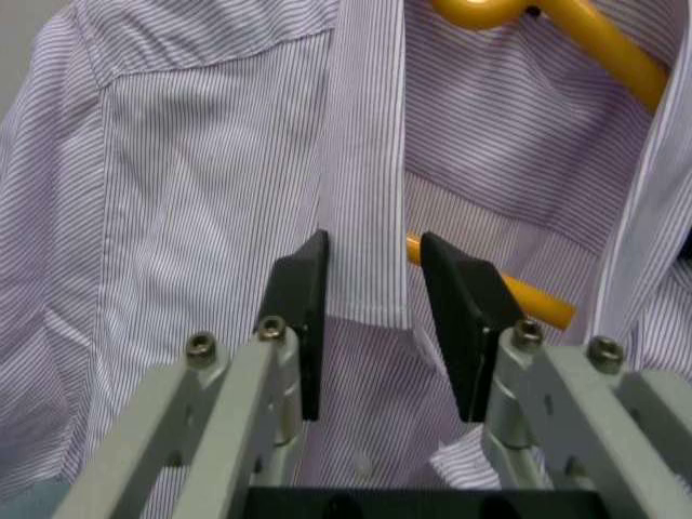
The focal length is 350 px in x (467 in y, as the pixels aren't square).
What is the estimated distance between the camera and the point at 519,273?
18.6 cm

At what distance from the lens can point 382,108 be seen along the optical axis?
0.135 meters

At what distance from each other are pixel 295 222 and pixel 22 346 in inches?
6.86

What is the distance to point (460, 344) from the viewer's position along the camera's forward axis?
4.44 inches

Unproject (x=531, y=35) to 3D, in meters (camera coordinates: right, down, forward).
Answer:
(0.090, -0.082, 0.165)

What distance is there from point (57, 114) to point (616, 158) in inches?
11.57

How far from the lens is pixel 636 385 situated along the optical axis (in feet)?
0.261

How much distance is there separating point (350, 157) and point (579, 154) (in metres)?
0.117

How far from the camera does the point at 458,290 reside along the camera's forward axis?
11.3 centimetres

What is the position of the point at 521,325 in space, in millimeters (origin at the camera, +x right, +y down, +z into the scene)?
(49, 13, 95)

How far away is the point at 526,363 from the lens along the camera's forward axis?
0.295ft

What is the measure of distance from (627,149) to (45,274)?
1.045ft

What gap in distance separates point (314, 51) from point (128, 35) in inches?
4.11

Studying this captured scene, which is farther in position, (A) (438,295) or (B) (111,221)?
(B) (111,221)

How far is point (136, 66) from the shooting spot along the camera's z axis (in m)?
0.190

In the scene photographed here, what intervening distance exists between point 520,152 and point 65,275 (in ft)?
0.871

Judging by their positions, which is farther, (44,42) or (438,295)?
(44,42)

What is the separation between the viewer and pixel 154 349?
20.5 centimetres

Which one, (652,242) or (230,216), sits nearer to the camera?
(652,242)

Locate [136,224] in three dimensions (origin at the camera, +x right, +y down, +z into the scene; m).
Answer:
(-0.121, -0.017, 0.205)

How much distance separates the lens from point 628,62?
14.3 cm
